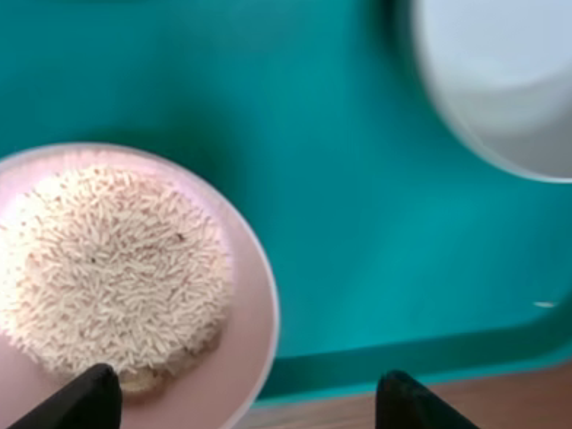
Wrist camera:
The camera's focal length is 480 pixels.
Query: i need the depth for the surface at [442, 273]
Result: about 22.1 cm
Query: What is the distance between the camera and the surface at [423, 426]?
Result: about 7.3 cm
Query: What's the range from the camera to the surface at [521, 64]?
Result: about 19.8 cm
Query: Estimate the true distance between the surface at [521, 64] and the surface at [318, 190].
Result: about 9.5 cm
Query: If I'm looking through this camera, how far away is the surface at [361, 38]?
Result: about 19.0 cm
Query: distance from camera to the surface at [216, 75]?
Result: about 18.4 cm
Query: Estimate the camera's range to the surface at [152, 88].
Result: about 18.1 cm
